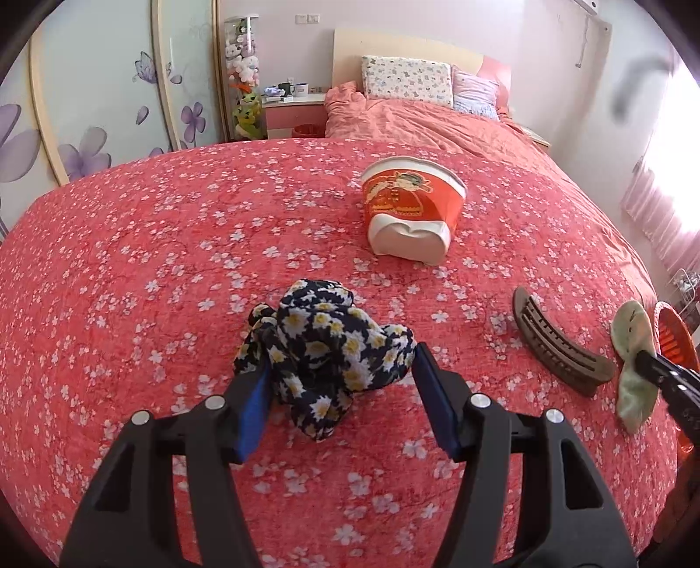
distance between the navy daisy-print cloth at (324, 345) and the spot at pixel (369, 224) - 0.11 m.
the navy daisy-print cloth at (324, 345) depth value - 0.10 m.
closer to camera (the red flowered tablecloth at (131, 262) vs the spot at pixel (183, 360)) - The spot at pixel (183, 360).
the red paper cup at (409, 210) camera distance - 0.17 m.
